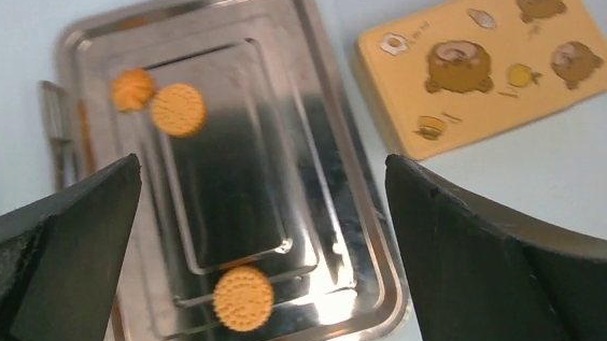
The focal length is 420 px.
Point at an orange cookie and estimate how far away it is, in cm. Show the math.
Pixel: (244, 296)
Edges: (243, 267), (243, 331)
Size in the image = 331 − 267 = 64 px
True size ≈ 4.9 cm
Depth = focal length × true size ÷ size in the image = 420 × 4.9 ÷ 64 = 32.2 cm
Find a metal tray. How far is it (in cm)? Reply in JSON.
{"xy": [268, 189], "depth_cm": 37.4}
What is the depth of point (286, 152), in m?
0.381
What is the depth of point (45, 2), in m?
0.439
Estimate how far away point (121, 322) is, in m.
0.352
